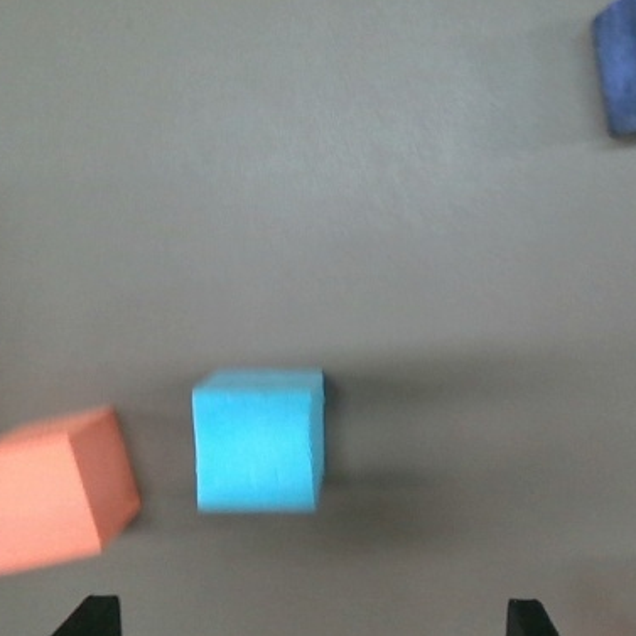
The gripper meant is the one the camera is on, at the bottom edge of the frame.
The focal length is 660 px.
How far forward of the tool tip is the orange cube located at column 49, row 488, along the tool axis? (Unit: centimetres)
16.0 centimeters.
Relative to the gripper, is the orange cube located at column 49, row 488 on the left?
Yes.
